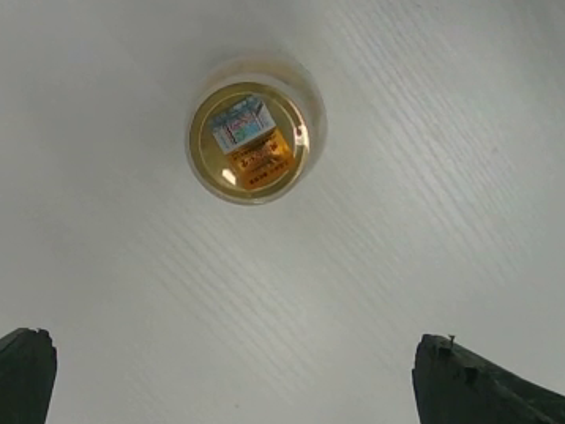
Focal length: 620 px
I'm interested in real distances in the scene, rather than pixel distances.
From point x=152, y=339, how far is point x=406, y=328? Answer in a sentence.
The Euclidean distance from point x=152, y=339 to point x=406, y=328 measures 0.128 metres.
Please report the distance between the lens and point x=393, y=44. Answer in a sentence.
Point x=393, y=44 is at a depth of 0.273 metres.
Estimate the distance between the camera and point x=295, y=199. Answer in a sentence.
Point x=295, y=199 has a depth from the camera of 0.291 metres.
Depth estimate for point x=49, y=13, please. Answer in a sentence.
Relative to the camera, point x=49, y=13 sits at a depth of 0.272 metres.
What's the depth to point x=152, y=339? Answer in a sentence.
The distance between the lens and point x=152, y=339 is 0.312 metres.
